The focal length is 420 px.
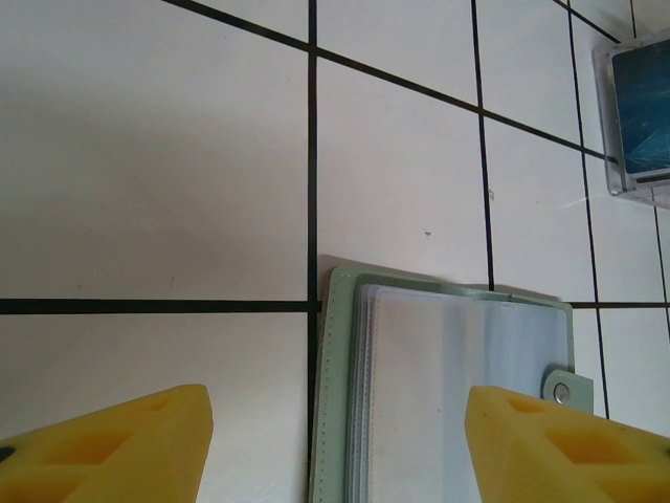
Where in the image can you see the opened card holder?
[461, 398]

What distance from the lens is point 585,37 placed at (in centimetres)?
28.8

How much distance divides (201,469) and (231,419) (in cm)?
4.0

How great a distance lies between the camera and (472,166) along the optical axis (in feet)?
0.674

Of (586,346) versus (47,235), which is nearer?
(47,235)

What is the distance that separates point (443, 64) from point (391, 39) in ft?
0.108

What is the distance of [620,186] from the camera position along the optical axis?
0.945 ft

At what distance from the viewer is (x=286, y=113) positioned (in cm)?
15.3

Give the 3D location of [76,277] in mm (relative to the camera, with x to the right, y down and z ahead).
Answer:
(-70, 6, 112)

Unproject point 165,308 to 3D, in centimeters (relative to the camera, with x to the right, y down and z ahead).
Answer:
(-5.0, 1.6, 12.3)

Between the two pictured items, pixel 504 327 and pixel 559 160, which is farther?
pixel 559 160

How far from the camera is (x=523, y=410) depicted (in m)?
0.077

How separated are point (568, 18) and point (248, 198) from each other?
0.273 m

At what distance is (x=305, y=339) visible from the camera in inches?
5.77

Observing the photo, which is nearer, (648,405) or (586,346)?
(586,346)

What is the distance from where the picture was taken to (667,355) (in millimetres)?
296

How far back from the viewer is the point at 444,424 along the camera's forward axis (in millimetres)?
165

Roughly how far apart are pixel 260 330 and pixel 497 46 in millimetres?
205
